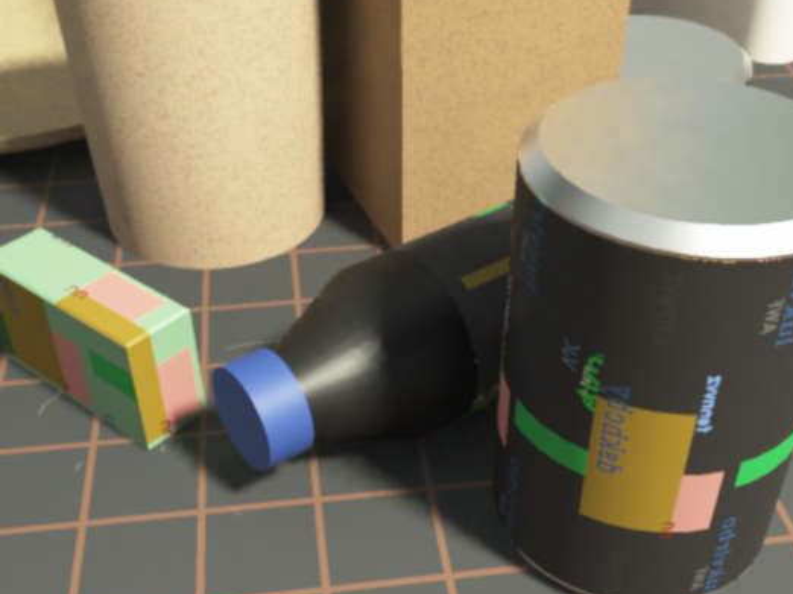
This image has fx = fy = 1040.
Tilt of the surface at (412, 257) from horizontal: 7 deg
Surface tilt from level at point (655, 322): 90 deg
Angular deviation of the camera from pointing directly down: 55 deg
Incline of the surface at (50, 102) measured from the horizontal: 0 deg
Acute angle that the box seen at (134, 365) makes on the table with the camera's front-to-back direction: 50 deg
